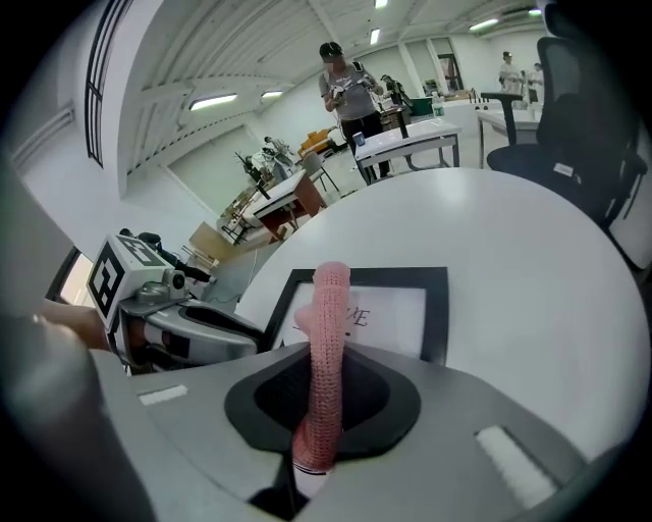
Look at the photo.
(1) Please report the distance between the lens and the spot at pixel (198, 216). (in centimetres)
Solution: Around 283.4cm
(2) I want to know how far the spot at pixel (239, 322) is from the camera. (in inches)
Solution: Around 6.2in
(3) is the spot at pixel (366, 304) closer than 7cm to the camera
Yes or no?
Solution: No
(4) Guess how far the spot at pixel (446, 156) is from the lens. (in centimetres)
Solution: Around 157.6cm
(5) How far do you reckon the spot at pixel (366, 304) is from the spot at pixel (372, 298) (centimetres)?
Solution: Around 0.7cm
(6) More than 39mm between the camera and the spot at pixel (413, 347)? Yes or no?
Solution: Yes
